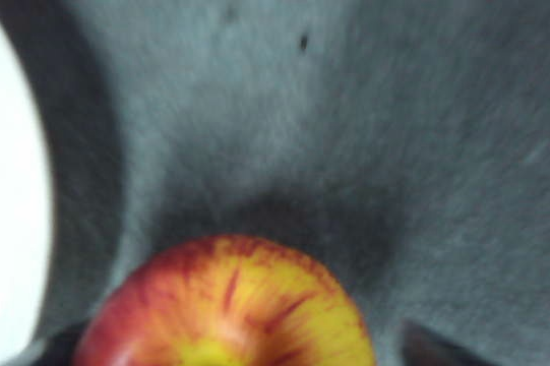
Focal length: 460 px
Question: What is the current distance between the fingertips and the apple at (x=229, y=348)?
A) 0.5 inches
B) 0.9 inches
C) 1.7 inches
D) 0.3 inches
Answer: C

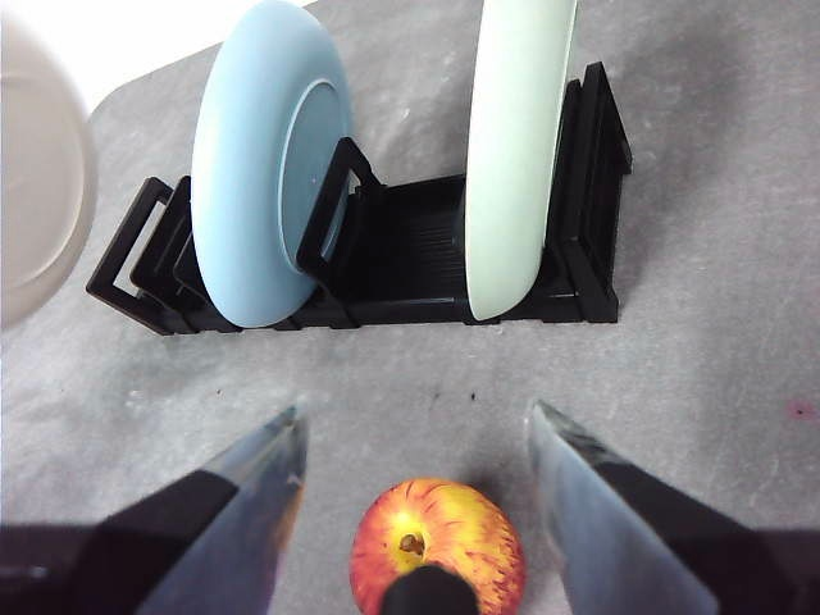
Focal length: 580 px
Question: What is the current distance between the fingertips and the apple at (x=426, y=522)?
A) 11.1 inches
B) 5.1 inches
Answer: B

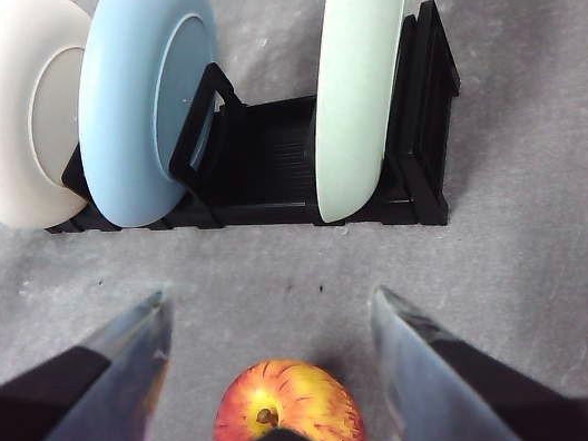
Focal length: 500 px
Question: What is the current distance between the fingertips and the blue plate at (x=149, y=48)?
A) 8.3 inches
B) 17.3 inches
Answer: A

